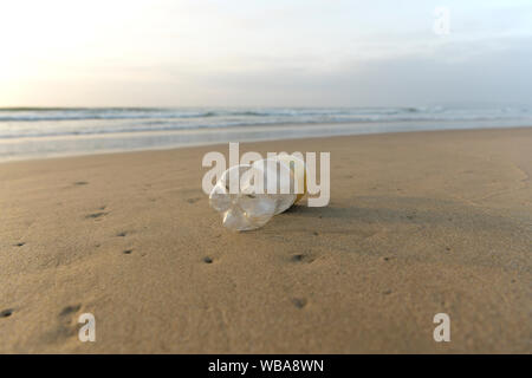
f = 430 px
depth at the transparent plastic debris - 17.4 inches.
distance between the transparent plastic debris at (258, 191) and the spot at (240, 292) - 5.6 inches.
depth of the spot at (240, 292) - 12.7 inches.
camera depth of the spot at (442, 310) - 11.7 inches.
